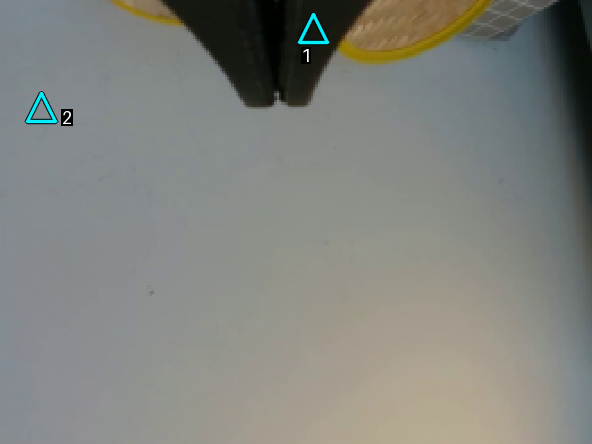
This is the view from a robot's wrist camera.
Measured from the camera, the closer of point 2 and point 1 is point 1.
